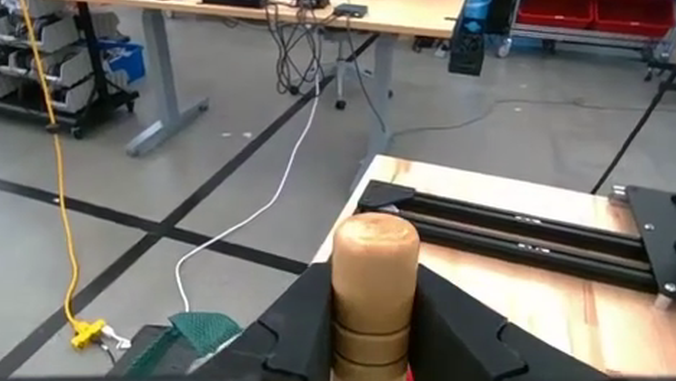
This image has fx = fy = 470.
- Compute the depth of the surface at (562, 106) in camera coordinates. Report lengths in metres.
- 3.253 metres
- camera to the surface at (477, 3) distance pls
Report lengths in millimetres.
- 4011 millimetres
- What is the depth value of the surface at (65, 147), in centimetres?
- 247.5 centimetres
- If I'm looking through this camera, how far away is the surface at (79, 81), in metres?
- 2.501 metres
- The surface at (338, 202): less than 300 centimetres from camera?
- yes
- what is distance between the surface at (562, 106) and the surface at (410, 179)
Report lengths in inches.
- 119.0 inches
